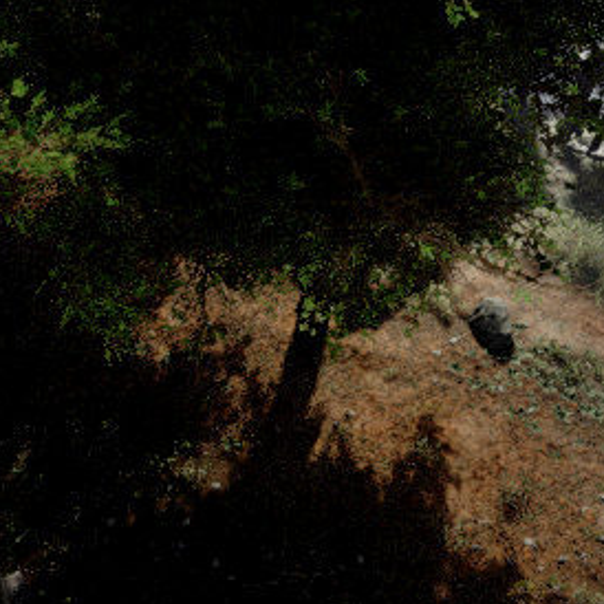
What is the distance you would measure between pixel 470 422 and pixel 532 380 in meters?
1.53

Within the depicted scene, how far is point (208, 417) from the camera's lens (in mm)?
9986

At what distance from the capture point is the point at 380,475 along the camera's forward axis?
9.48 metres

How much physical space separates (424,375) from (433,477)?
6.19 feet

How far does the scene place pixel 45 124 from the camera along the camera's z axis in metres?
3.61

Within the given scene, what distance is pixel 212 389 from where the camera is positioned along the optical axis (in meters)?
10.4

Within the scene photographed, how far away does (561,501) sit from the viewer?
9422mm

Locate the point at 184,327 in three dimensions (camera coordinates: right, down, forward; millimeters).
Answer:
(-1850, 318, 11413)

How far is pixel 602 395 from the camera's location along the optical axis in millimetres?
11041

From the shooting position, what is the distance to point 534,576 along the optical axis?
860 cm

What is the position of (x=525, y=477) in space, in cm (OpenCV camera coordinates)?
(295, 221, 967)

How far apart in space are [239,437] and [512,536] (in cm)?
359

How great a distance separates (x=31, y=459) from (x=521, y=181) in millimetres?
7093

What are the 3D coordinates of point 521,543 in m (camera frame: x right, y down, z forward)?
(2.63, 2.78, 8.92)

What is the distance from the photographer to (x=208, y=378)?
34.7ft

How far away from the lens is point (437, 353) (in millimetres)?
11476
